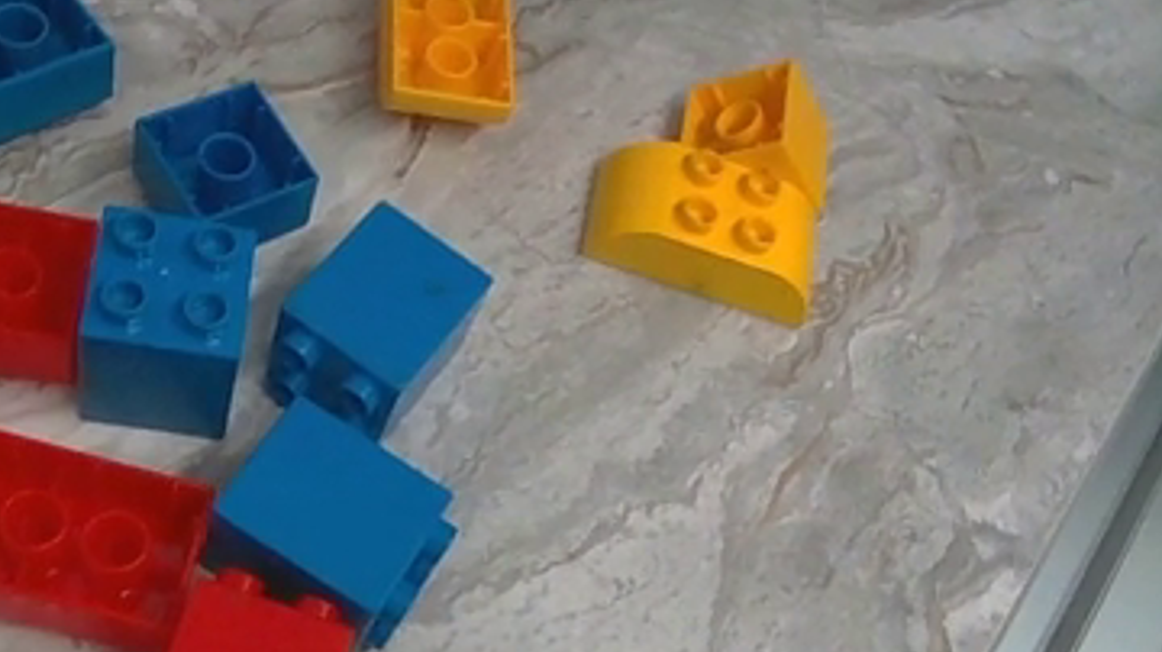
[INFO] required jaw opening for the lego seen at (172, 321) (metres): 0.031
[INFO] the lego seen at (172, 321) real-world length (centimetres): 4.7
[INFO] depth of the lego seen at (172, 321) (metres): 0.253
